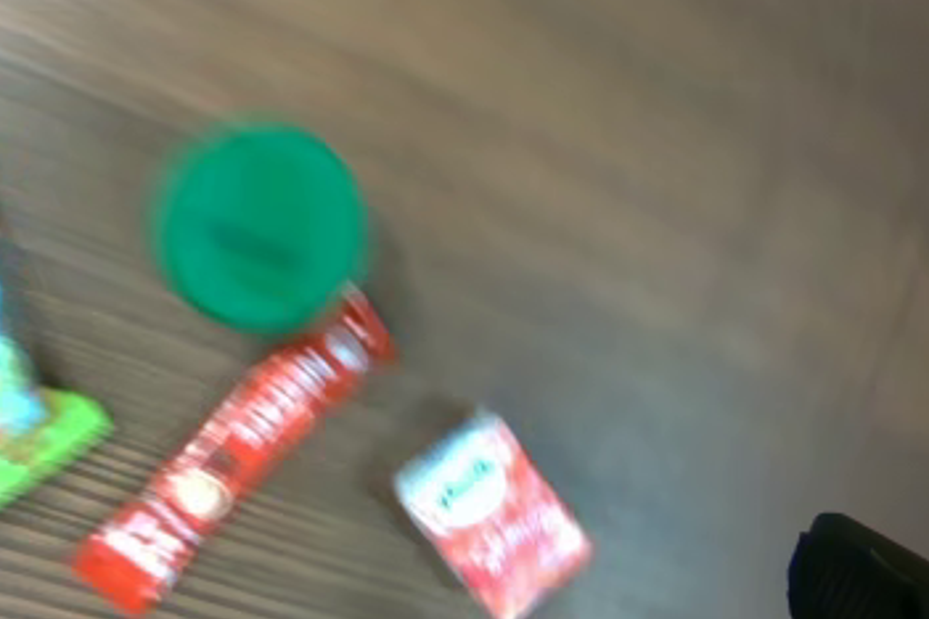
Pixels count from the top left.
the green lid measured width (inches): 2.5
